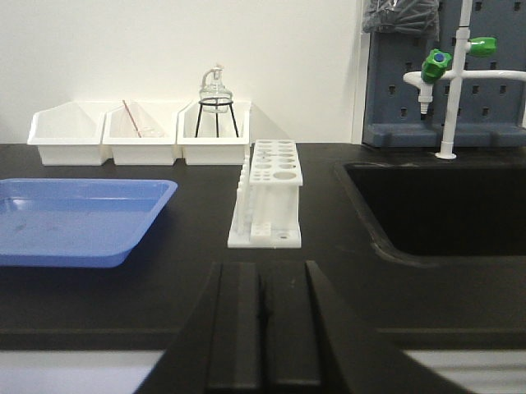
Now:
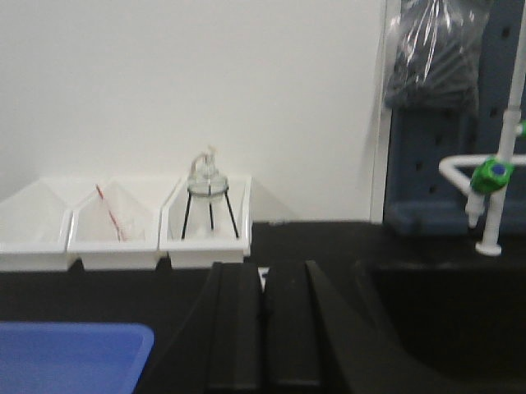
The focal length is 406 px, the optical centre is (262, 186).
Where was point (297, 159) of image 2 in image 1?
[290, 86]
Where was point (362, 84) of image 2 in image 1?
[345, 19]
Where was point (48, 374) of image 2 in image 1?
[97, 207]
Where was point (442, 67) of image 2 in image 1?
out of view
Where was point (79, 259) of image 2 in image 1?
[110, 157]
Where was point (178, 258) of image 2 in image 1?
[192, 154]
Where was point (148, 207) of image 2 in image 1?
[163, 127]
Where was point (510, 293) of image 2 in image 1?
[462, 185]
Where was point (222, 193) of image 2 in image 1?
[227, 104]
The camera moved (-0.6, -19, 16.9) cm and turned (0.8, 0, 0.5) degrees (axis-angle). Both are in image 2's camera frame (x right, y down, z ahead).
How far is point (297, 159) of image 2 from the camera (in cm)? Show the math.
In image 1: (290, 86)
Lens distortion: small
With the camera's turn undone = (290, 86) rotated by (-0.8, 0, -0.5) degrees = (289, 92)
Disparity in y = 92 - 159 = -67 px
Pixels from centre = 92 - 186 = -94 px
Depth = (focal length * move down - pixels from centre * move ahead) / disparity = (406 * (-19) - (-94) * 16.9) / (-67) = (-7714 - (-1588.6)) / (-67) = -6125.4 / (-67) = 91.4 cm
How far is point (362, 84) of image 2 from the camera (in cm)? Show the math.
In image 1: (345, 19)
Lens distortion: small
With the camera's turn undone = (345, 19) rotated by (-0.8, 0, -0.5) degrees = (343, 25)
Disparity in y = 25 - 84 = -59 px
Pixels from centre = 25 - 186 = -161 px
Depth = (focal length * move down - pixels from centre * move ahead) / disparity = (406 * (-19) - (-161) * 16.9) / (-59) = (-7714 - (-2720.9)) / (-59) = -4993.1 / (-59) = 84.6 cm
